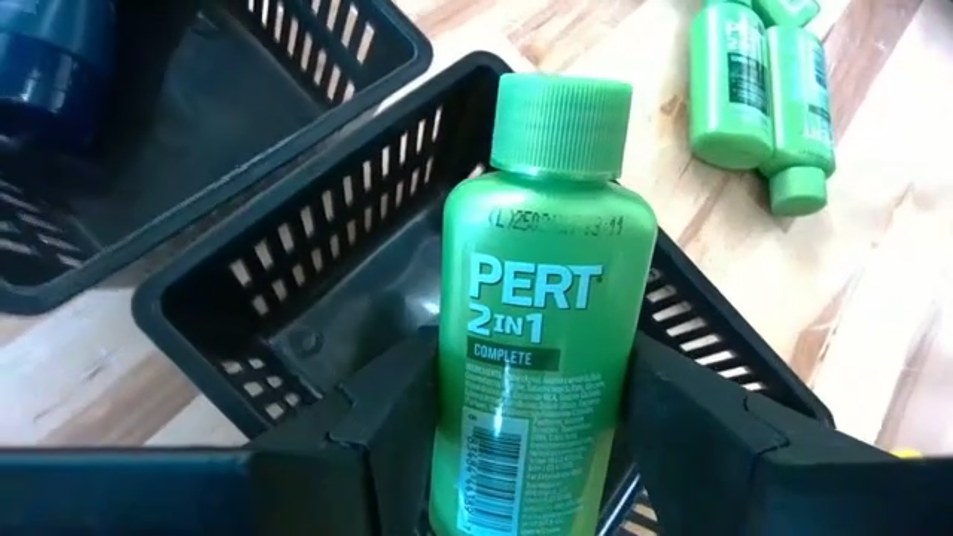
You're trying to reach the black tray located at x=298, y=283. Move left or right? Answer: left
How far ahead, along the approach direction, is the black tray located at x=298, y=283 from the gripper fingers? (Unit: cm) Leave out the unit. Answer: 4.0
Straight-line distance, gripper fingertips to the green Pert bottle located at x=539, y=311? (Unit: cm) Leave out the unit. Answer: 3.0
